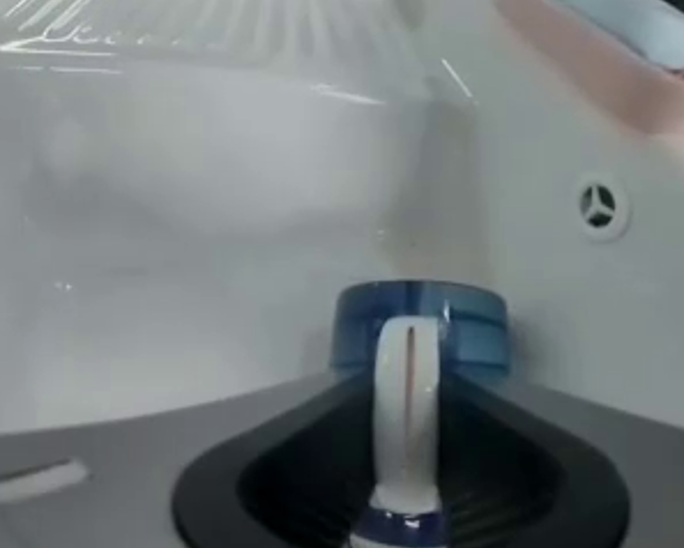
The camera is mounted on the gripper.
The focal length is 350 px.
which one is more distant the spot at pixel <622, 51> or the sink at pixel <127, 150>
the sink
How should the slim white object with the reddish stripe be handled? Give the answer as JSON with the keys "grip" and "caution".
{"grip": "hold it gently but firmly along its narrow body", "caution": "its surface looks smooth, so avoid letting it slip or knock the basin"}
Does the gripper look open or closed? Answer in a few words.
It looks closed.
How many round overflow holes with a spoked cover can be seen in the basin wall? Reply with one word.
One
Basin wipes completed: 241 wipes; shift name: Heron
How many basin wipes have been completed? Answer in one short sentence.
241 wipes have been completed.
